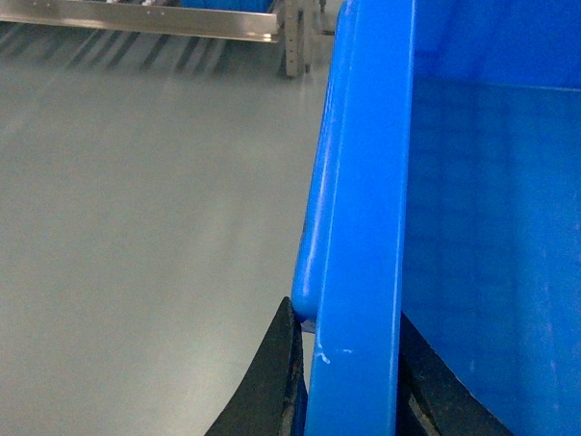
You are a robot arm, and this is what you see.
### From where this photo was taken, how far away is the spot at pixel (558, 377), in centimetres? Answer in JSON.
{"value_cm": 20.4}

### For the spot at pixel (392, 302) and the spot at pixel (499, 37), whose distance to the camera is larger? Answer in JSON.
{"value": "spot at pixel (499, 37)"}

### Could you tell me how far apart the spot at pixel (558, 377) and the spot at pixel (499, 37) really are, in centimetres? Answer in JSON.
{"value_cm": 21.1}

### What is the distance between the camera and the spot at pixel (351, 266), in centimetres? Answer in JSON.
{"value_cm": 7.0}

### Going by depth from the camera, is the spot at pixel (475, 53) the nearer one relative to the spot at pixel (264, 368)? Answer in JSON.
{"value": false}

